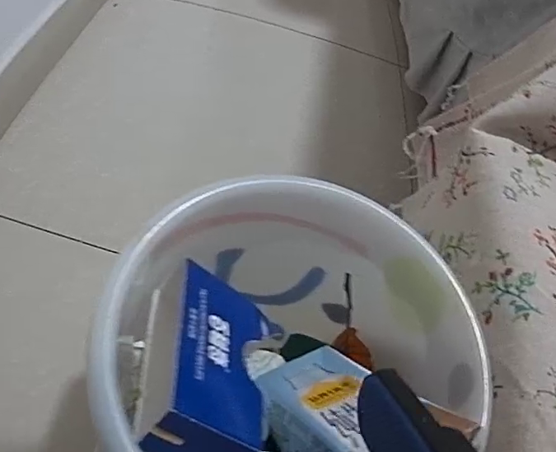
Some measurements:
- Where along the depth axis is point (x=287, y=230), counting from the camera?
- 28.0 centimeters.
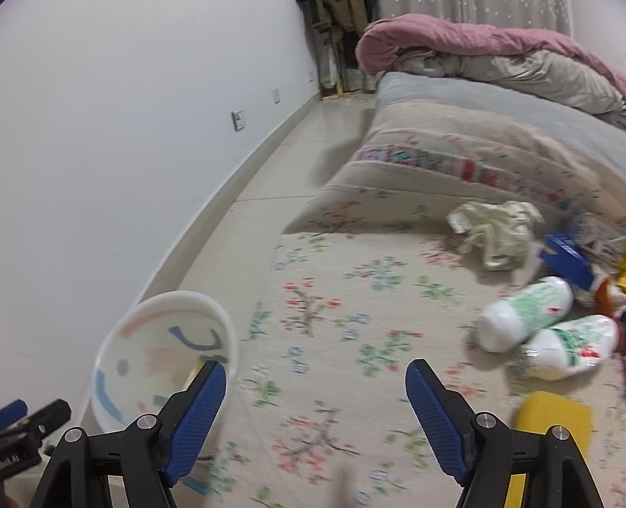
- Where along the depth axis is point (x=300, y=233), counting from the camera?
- 31.9 centimeters.
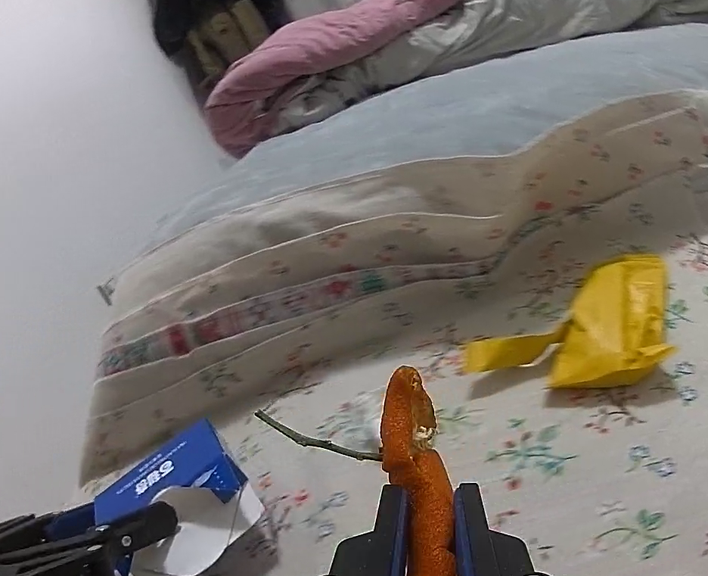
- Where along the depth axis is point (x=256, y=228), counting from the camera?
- 32.9 centimeters.
